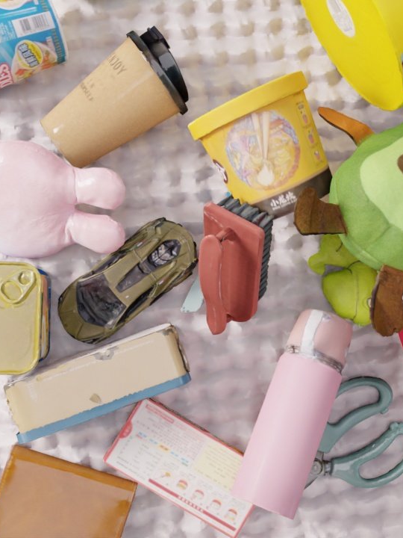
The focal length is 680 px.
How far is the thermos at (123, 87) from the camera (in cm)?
67.2
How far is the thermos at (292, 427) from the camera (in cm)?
66.6
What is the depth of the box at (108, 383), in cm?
65.8
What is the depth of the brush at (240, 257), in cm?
65.3
